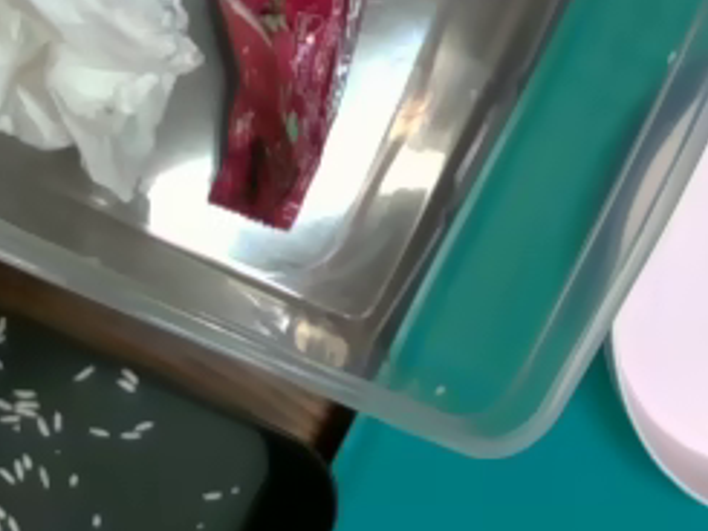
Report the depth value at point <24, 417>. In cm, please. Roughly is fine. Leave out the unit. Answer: 29
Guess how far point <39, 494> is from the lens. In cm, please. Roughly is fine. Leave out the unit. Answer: 29
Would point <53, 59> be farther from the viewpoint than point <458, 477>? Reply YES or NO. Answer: NO
